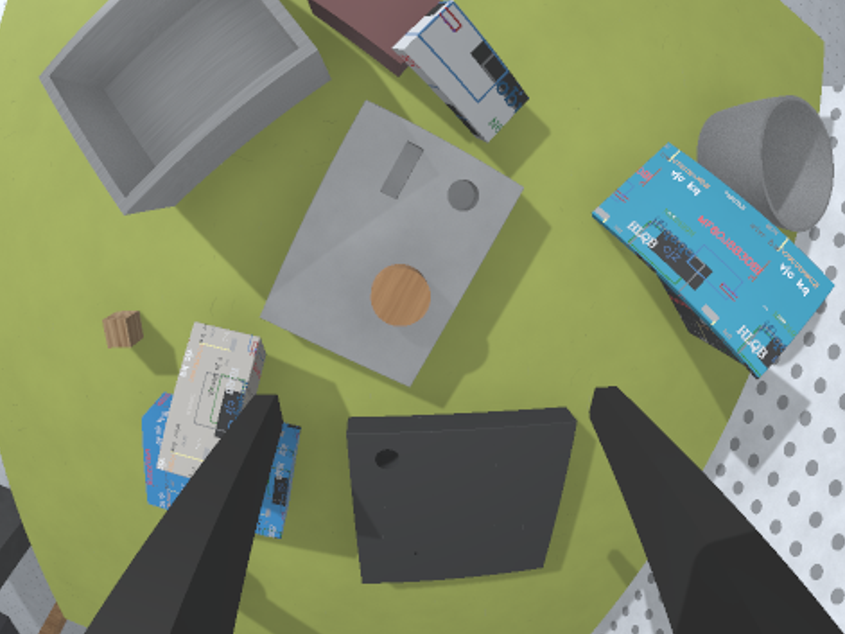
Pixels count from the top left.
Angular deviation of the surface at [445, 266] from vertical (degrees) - 90°
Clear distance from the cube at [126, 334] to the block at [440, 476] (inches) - 7.2 inches
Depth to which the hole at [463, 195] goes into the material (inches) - 0.6 inches
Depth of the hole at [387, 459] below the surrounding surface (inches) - 0.8 inches
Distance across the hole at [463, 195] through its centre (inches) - 0.8 inches
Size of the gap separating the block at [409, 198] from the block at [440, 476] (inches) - 1.4 inches
